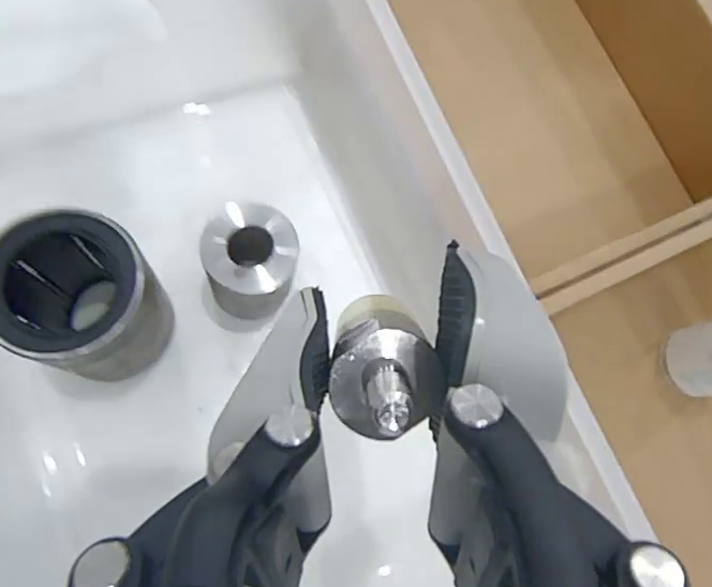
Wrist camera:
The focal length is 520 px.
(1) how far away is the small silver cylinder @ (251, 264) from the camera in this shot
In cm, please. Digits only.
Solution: 21.7
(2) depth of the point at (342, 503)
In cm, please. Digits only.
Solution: 23.5
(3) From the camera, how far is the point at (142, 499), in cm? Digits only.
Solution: 22.2
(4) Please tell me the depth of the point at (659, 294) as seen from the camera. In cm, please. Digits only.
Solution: 28.9
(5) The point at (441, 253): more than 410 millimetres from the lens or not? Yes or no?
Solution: No.
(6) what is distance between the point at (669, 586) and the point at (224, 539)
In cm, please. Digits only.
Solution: 6.1
